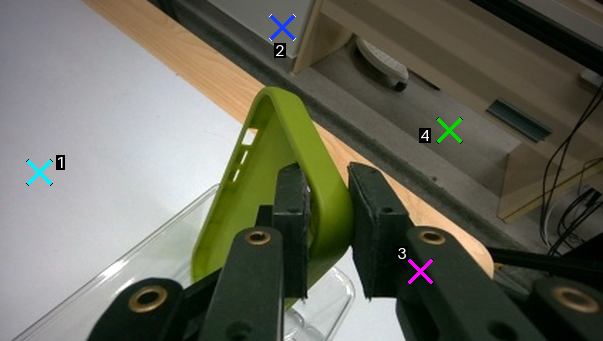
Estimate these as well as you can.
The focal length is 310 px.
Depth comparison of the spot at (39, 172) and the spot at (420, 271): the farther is the spot at (39, 172).
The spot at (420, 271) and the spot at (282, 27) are 153 centimeters apart.
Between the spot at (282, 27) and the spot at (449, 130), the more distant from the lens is the spot at (449, 130).
